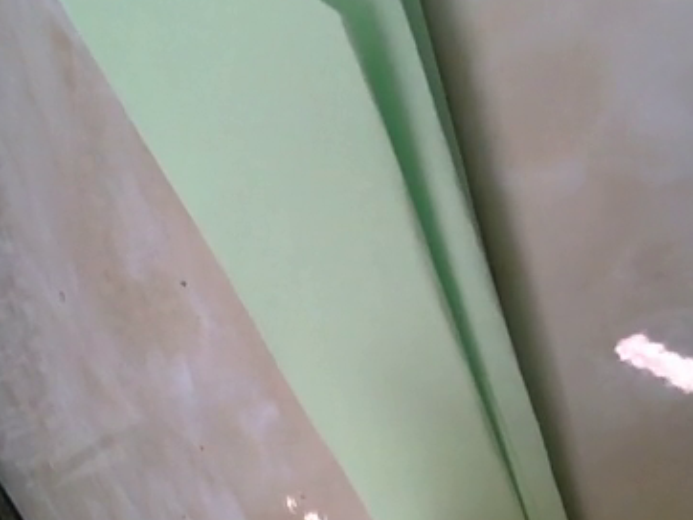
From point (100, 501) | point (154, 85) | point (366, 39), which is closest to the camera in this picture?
point (366, 39)

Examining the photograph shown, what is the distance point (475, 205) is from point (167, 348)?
0.294 feet

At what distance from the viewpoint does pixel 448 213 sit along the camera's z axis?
2.76 inches

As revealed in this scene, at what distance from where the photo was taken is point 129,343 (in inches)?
6.38

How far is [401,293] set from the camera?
0.078m

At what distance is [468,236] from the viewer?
0.225 feet

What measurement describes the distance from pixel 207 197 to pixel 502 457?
5.9 cm

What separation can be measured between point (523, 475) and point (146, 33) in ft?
0.262

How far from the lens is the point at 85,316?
0.184 metres

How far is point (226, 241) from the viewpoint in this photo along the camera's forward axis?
4.31 inches

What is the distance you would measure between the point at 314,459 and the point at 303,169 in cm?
4.3

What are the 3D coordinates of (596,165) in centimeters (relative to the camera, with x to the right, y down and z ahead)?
(1.9, -0.7, 5.8)

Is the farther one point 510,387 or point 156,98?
point 156,98

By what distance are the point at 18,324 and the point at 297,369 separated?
17.5cm

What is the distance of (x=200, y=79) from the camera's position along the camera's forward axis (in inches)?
4.05

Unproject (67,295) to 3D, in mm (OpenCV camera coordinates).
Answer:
(-67, 9, 191)

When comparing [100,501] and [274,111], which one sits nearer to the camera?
[274,111]

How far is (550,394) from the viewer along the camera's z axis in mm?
67

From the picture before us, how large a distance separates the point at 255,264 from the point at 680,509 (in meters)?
0.064

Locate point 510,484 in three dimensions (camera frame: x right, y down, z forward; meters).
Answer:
(0.016, 0.023, 0.073)

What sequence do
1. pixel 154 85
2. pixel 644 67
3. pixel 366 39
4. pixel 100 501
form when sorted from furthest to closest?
pixel 100 501 → pixel 154 85 → pixel 366 39 → pixel 644 67

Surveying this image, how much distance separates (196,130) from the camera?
108 mm
